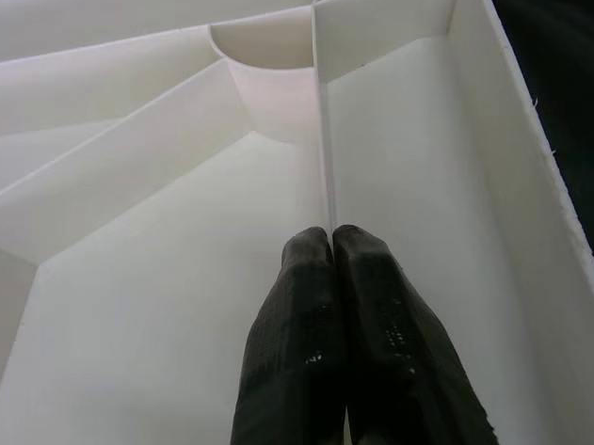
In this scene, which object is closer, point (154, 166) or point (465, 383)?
point (465, 383)

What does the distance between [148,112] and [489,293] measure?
135mm

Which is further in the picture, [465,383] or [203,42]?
[203,42]

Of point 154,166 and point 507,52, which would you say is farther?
point 154,166

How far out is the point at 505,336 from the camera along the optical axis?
0.106 metres

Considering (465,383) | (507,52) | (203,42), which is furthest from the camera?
(203,42)

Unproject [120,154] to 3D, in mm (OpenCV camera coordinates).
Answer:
(-70, -27, 153)

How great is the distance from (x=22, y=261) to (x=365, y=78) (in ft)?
0.563

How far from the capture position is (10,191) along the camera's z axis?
0.499 feet

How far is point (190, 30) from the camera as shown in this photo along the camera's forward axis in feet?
0.502

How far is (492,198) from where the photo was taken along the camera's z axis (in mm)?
124

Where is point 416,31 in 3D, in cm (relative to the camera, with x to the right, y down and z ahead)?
(5.1, -8.2, 16.4)

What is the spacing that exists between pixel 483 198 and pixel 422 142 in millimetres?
32

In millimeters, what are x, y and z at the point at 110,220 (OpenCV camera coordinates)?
(-83, -1, 171)

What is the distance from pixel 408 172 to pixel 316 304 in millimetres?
91

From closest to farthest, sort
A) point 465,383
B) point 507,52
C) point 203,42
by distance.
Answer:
1. point 465,383
2. point 507,52
3. point 203,42

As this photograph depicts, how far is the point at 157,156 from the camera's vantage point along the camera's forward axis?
160 millimetres

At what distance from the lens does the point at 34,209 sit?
0.514 feet

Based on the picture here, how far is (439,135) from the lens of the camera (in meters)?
0.143

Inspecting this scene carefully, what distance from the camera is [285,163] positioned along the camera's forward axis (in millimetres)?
157

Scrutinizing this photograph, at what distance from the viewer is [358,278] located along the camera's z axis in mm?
67

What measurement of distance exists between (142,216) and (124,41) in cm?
7.3

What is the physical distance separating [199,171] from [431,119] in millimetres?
99
